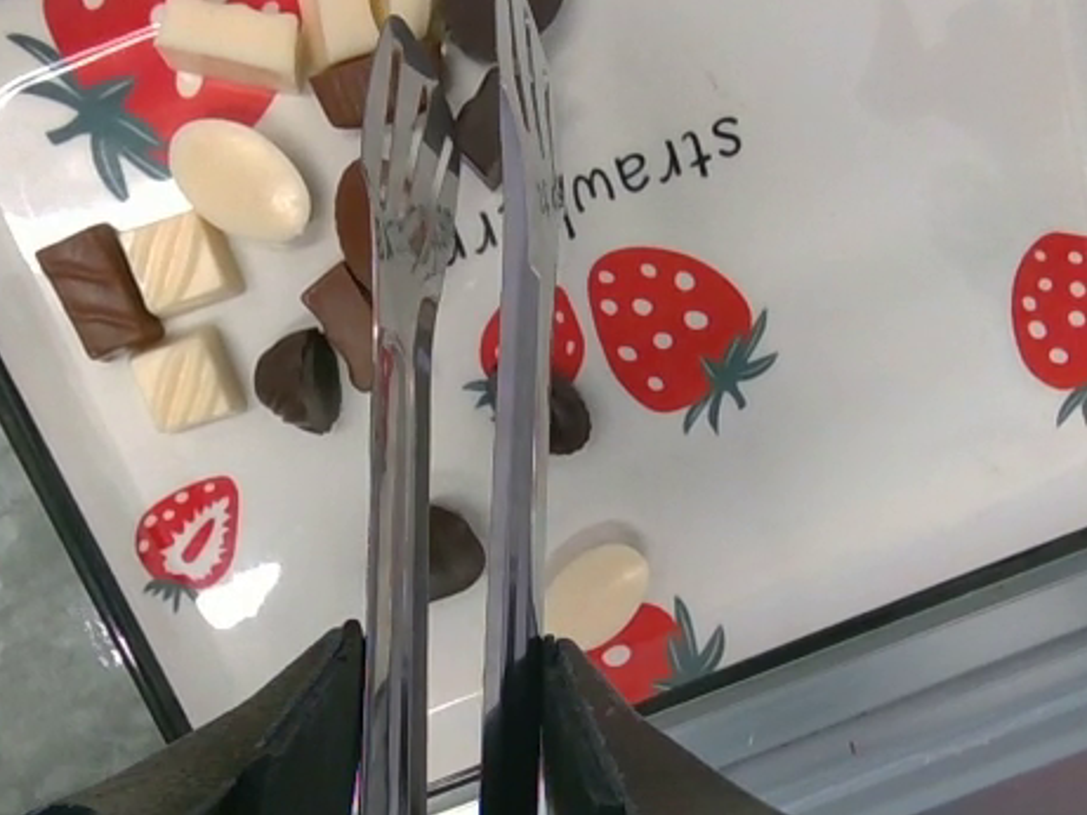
Tell me the width of the chocolate at pixel x=86, y=267 in the real world. A rough figure will do.
2 centimetres
Which is closer to where the photo was taken from, the strawberry-print tray at pixel x=883, y=338 or the chocolate at pixel x=86, y=267?
The chocolate
How far does the chocolate at pixel x=86, y=267 extend at its longest? A rough figure will do.
3 centimetres
